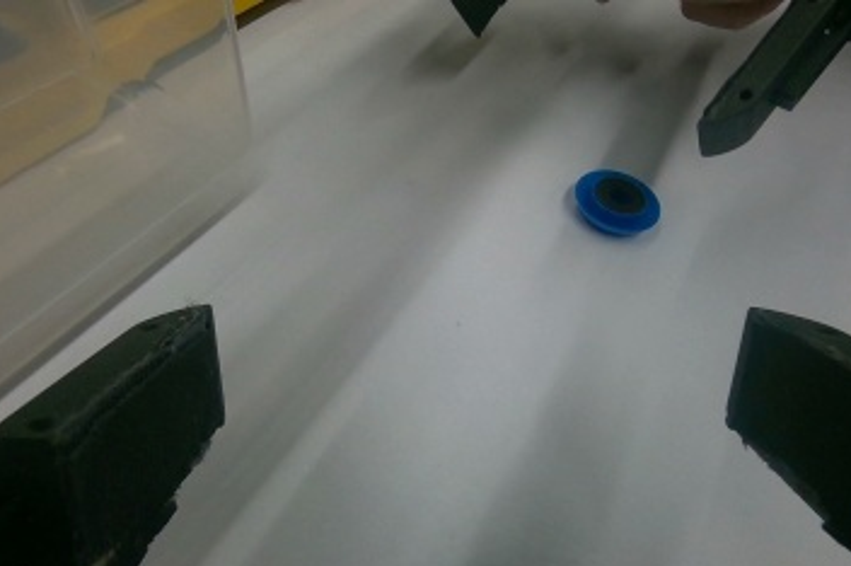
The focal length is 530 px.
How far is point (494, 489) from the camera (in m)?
0.126
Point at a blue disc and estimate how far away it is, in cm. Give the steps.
Pixel: (617, 204)
Edges: (589, 175), (642, 228)
Size in pixels = sqrt((642 - 589)^2 + (228 - 175)^2) = 75 px
Actual size ≈ 2.6 cm
Distance from the camera = focal length * actual size / size in pixels = 530 * 2.6 / 75 = 18.4 cm
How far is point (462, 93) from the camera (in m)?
0.215
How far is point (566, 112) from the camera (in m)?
0.215
